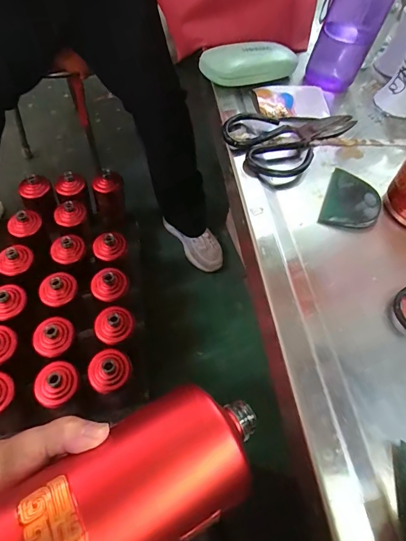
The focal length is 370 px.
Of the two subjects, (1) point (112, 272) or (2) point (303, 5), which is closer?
(2) point (303, 5)

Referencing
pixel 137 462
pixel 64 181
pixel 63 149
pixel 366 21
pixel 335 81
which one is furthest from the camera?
pixel 63 149

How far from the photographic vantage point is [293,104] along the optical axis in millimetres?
490

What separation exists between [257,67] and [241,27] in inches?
4.75

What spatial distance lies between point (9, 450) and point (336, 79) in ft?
1.86

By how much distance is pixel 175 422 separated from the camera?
269 mm

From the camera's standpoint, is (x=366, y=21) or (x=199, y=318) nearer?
(x=366, y=21)

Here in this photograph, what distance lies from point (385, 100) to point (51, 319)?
0.68m

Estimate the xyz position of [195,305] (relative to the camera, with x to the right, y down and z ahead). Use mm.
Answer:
(-26, 99, 1096)

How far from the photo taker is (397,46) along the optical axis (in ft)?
1.80

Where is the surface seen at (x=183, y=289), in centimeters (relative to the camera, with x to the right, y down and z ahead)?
(-6.4, 5.5, 111.3)

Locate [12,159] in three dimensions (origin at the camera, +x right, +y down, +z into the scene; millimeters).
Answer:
(-691, -401, 1235)

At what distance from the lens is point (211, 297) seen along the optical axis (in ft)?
3.57

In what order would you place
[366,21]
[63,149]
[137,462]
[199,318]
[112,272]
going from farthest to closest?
[63,149] > [199,318] > [112,272] > [366,21] > [137,462]

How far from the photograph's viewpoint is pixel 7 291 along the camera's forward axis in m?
0.73

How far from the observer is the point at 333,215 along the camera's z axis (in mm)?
388

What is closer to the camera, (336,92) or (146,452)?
(146,452)

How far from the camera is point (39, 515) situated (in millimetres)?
215

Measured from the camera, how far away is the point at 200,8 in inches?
19.63

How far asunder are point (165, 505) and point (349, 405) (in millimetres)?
149

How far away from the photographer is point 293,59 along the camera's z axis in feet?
1.73

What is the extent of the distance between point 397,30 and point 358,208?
1.133ft

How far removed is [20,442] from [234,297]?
83.8 centimetres
